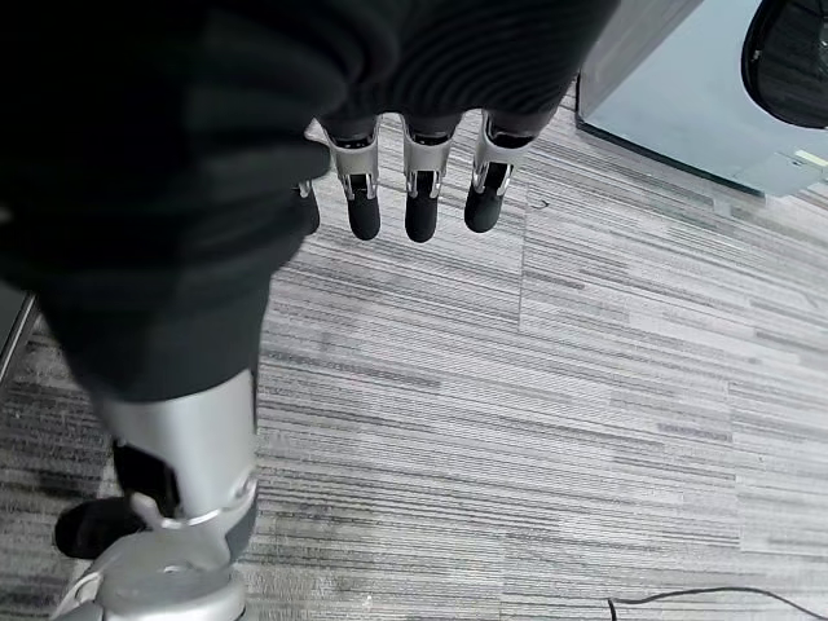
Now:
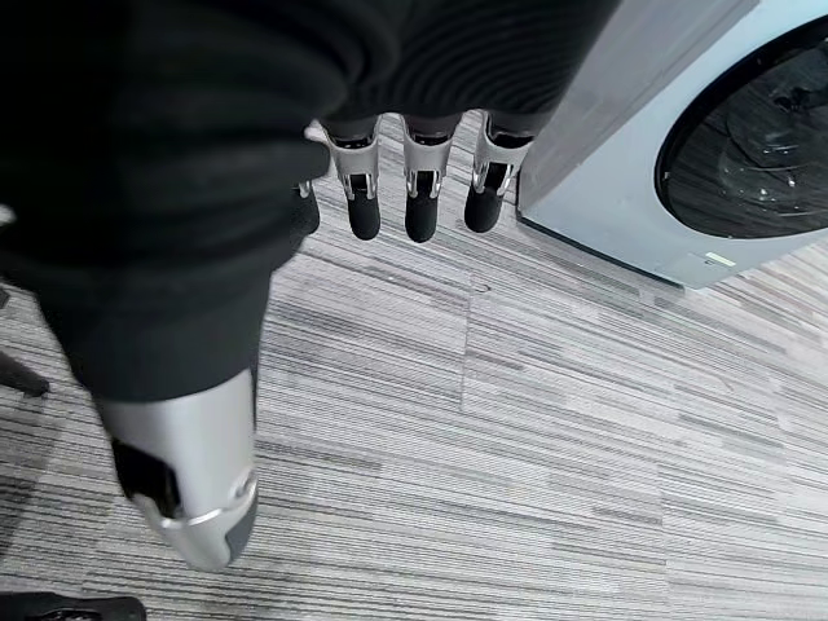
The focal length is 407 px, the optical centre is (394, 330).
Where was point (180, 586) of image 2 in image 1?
[265, 488]
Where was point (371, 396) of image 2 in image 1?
[427, 318]
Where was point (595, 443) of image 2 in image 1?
[662, 361]
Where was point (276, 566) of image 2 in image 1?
[348, 472]
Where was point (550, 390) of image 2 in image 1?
[613, 308]
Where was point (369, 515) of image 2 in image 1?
[431, 428]
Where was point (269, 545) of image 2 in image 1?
[340, 454]
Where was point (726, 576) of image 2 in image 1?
[798, 493]
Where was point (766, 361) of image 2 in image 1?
out of view
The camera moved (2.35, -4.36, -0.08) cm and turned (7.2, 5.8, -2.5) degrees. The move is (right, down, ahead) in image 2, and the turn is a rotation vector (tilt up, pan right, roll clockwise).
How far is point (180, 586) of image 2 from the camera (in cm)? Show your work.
Same point in image 1: (265, 488)
Lens distortion: small
Corrected for the turn = (265, 488) rotated by (-7.2, -5.8, 2.5) degrees = (200, 551)
Parallax in y = 551 − 586 = -35 px
Pixels from centre = 551 − 330 = 221 px
Depth = (focal length × move down − pixels from centre × move ahead) ÷ parallax = (407 × (-4.36) − 221 × (-0.08)) ÷ (-35) = (-1774.52 − (-17.68)) ÷ (-35) = -1756.84 ÷ (-35) = 50.2 cm
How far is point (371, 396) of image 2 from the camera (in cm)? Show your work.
Same point in image 1: (427, 318)
Lens distortion: small
Corrected for the turn = (427, 318) rotated by (-7.2, -5.8, 2.5) degrees = (385, 370)
Parallax in y = 370 − 396 = -26 px
Pixels from centre = 370 − 330 = 40 px
Depth = (focal length × move down − pixels from centre × move ahead) ÷ parallax = (407 × (-4.36) − 40 × (-0.08)) ÷ (-26) = (-1774.52 − (-3.2)) ÷ (-26) = -1771.32 ÷ (-26) = 68.1 cm
